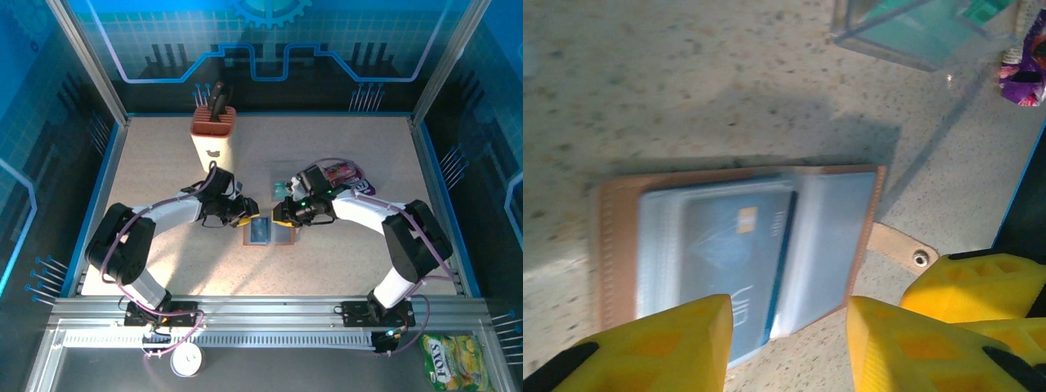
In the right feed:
From the wrist camera, does the card at (732, 261) show up left or right of the gripper? Use a full sentence. With respect to the fingers, the card at (732, 261) is located on the left.
Does the snap at (903, 247) lie left or right of the jaws? Use a full sentence. The snap at (903, 247) is positioned to the gripper's right.
Estimate the left/right move needed to align the gripper with the holder at (829, 237). Round it. Use a full sentence. The side-to-side move that centers the gripper on the holder at (829, 237) is 0.02 metres right.
Along the approach direction, how far is the card at (732, 261) past the fingertips? Round it. Use a full sentence. Along the gripper's pointing direction, the card at (732, 261) lies ahead of the fingertips by 0.03 metres.
What forward advance puts the fingertips level with the holder at (829, 237)? Round it. Use a full sentence. To be level with the holder at (829, 237), the gripper must still advance 0.08 metres.
